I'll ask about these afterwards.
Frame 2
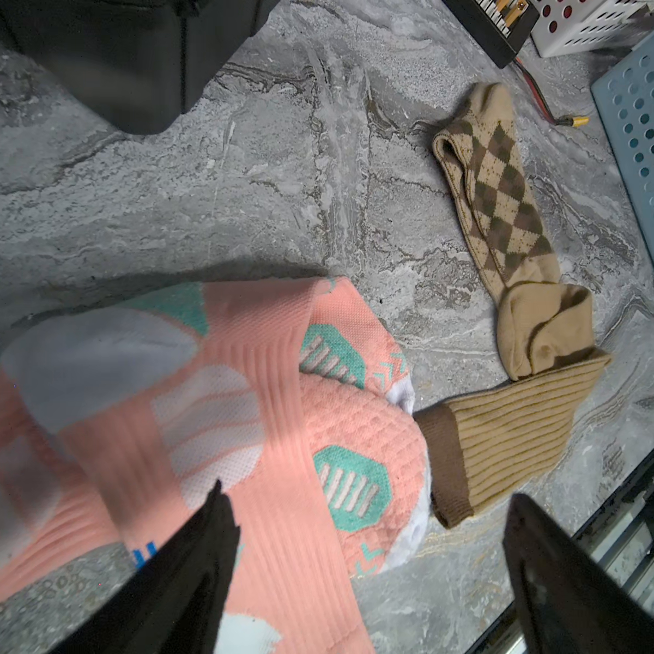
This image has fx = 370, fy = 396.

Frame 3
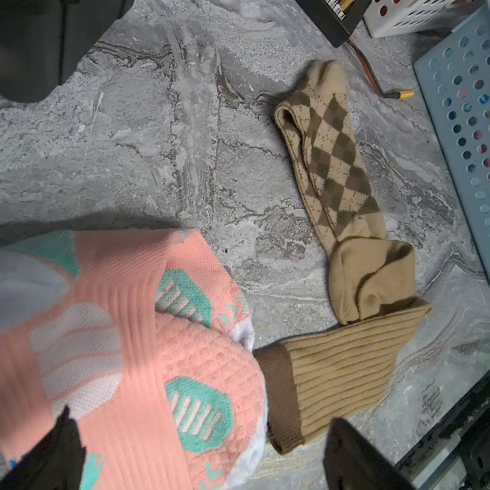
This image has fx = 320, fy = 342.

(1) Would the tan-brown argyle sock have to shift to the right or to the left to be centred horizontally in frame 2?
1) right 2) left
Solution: 2
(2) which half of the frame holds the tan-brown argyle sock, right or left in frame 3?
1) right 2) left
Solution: 1
